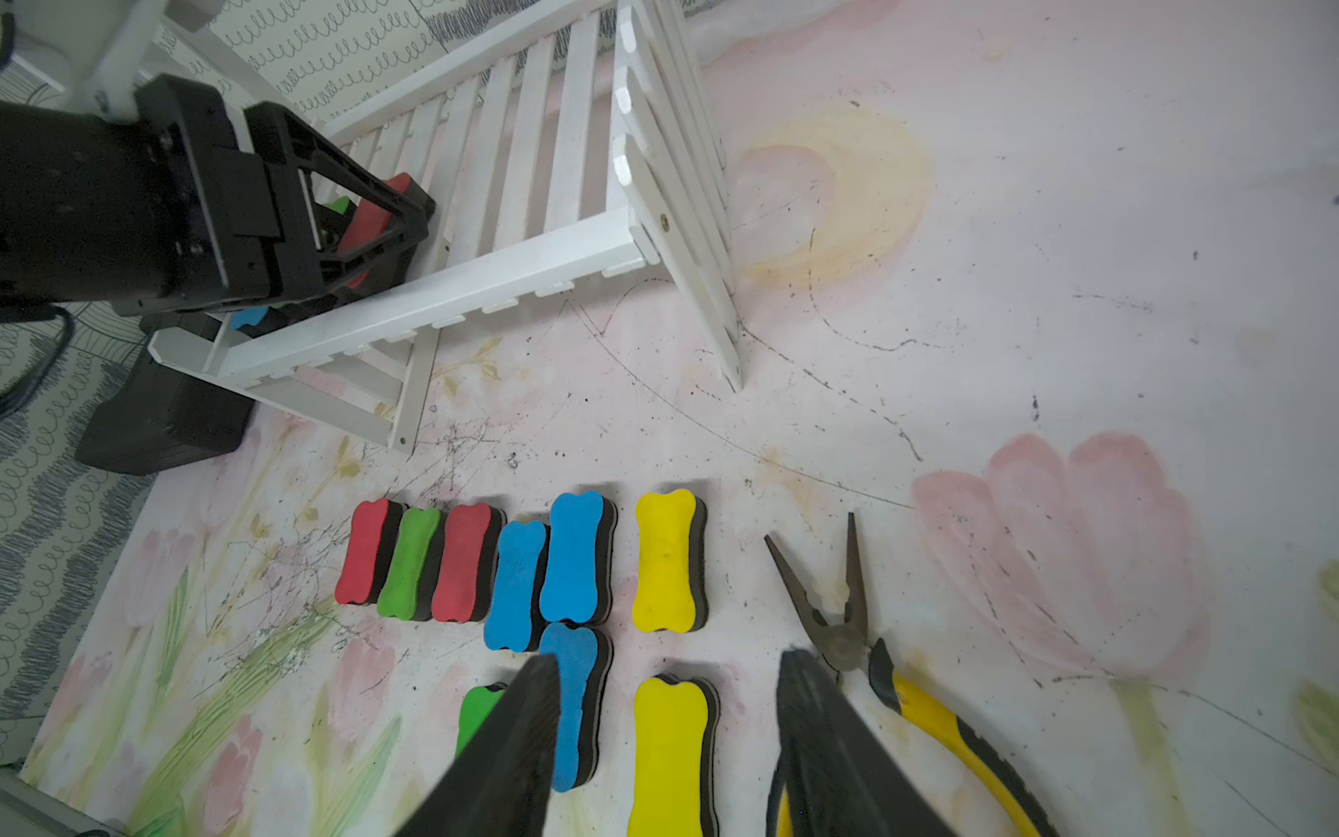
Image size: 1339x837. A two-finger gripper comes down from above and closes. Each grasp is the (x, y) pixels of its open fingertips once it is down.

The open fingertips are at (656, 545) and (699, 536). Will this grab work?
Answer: No

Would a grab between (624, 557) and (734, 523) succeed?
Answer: Yes

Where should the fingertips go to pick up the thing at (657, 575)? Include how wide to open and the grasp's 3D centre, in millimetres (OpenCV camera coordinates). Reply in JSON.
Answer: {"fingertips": [[634, 564], [723, 561]], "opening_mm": 55, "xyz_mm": [8, 82, 270]}

